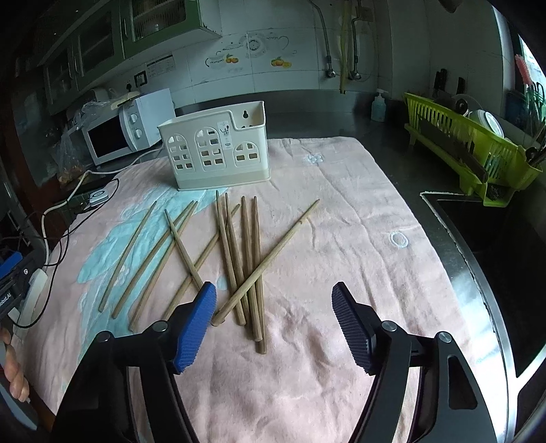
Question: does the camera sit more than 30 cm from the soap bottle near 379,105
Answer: Yep

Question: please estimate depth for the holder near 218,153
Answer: It's roughly 34.3 cm from the lens.

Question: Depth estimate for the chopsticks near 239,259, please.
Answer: 24.5 cm from the camera.

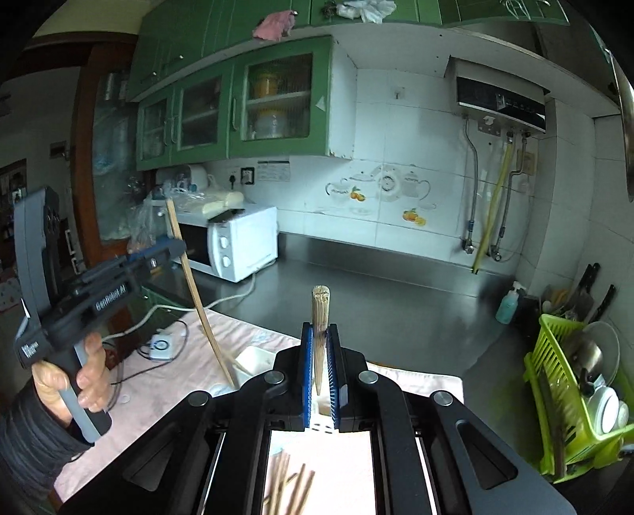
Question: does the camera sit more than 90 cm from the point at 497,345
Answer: Nope

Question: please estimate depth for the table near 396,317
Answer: It's roughly 76.0 cm from the lens.

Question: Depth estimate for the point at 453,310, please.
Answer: 80.2 cm from the camera.

